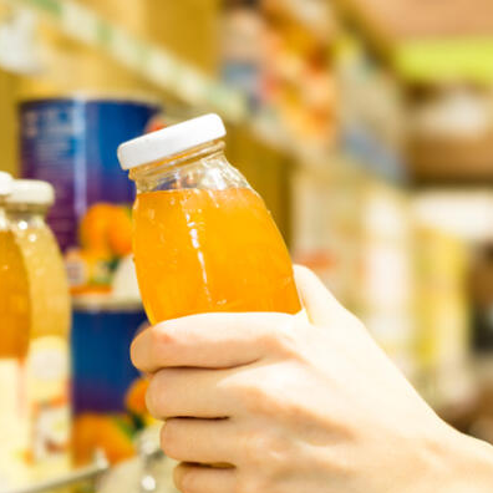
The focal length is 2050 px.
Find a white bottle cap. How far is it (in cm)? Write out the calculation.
Location: (171, 141)
Edge pixels: (118, 158), (223, 123)
Span in pixels = sqrt((223 - 118)^2 + (158 - 123)^2) = 111 px
Real span ≈ 4.2 cm
Depth = focal length * real span / span in pixels = 2050 * 4.2 / 111 = 77.6 cm
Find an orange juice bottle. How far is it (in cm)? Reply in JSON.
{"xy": [212, 275], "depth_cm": 79.6}
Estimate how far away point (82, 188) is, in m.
0.995
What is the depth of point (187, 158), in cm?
80.4
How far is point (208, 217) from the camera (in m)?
0.801
